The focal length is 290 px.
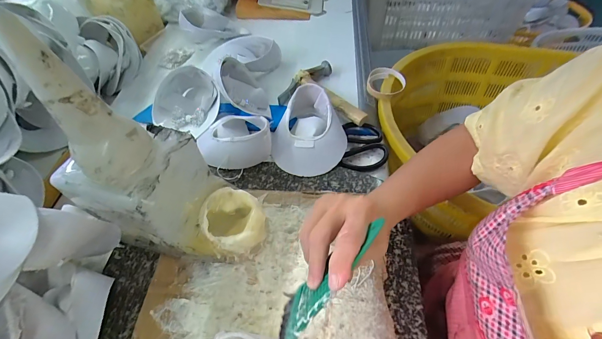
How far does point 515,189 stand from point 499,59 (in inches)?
21.37

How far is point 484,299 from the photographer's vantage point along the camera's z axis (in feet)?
0.799

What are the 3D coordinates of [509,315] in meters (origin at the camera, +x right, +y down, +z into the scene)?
(0.159, 0.111, 0.222)

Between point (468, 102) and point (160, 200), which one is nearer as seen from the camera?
point (160, 200)

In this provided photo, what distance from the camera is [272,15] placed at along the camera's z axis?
29.83 inches

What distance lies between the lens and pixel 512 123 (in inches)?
10.84

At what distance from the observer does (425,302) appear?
39.5 cm

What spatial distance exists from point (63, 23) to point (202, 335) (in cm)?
55.1

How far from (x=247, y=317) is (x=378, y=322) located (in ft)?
0.466

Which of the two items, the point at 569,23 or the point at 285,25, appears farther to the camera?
the point at 569,23

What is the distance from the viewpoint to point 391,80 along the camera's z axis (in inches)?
23.68

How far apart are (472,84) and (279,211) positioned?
0.636 m

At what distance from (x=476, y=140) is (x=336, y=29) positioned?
659mm

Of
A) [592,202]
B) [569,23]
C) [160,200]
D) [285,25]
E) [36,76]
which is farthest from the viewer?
[569,23]

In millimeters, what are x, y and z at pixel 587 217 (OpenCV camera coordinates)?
(186, 31, 189)

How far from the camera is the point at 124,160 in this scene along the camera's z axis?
28.0 cm

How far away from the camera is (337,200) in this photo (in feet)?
0.844

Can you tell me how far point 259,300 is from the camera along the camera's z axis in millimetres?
326

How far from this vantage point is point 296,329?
23.2 cm

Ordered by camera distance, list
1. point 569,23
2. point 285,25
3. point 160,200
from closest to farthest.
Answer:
point 160,200 < point 285,25 < point 569,23

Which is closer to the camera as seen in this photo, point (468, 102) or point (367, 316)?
point (367, 316)

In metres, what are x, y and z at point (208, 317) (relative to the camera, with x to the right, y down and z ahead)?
(-0.100, 0.160, 0.315)

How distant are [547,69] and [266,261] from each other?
834 millimetres
